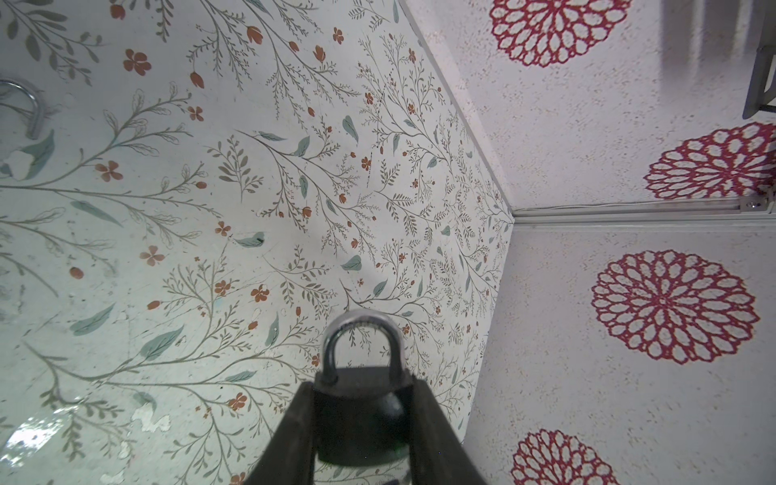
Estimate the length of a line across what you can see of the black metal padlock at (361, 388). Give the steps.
Physical size ≈ 3.0 cm
Opposite edges: (313, 388), (412, 388)
Apparent size = 412 − 313 = 99 px
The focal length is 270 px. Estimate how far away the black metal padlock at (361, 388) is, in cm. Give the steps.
Depth = focal length × physical size ÷ apparent size = 270 × 3.0 ÷ 99 = 8.2 cm
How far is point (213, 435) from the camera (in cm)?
24.4
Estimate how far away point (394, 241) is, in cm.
40.4
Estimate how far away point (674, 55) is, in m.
0.372
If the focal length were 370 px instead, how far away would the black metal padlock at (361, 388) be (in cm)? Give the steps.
Depth = focal length × physical size ÷ apparent size = 370 × 3.0 ÷ 99 = 11.2 cm
